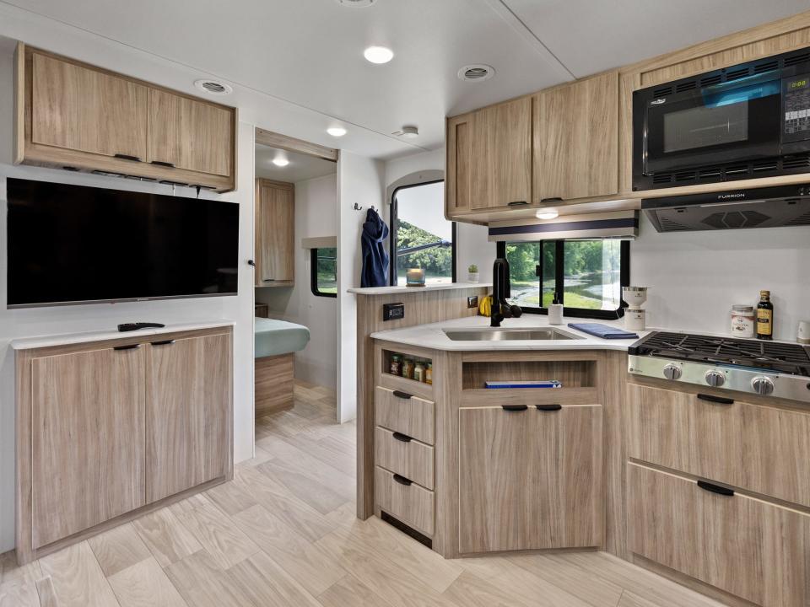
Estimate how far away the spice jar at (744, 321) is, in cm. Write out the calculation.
Opposite edges: (743, 304), (743, 337)
Actual size ≈ 17.4 cm
Apparent size = 337 − 304 = 33 px
Focal length ≈ 420 px
Depth = focal length × actual size / apparent size = 420 × 17.4 / 33 = 221.5 cm
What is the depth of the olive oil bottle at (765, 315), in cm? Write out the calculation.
Opposite edges: (764, 290), (764, 339)
Actual size ≈ 25.3 cm
Apparent size = 339 − 290 = 49 px
Depth = focal length × actual size / apparent size = 420 × 25.3 / 49 = 216.9 cm
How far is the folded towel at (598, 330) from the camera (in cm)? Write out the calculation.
Opposite edges: (570, 323), (634, 338)
Actual size ≈ 35.7 cm
Apparent size = √((634 − 570)² + (338 − 323)²) = 66 px
Depth = focal length × actual size / apparent size = 420 × 35.7 / 66 = 227.2 cm
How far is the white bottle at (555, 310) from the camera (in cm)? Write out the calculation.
Opposite edges: (555, 292), (555, 325)
Actual size ≈ 21.2 cm
Apparent size = 325 − 292 = 33 px
Depth = focal length × actual size / apparent size = 420 × 21.2 / 33 = 269.8 cm
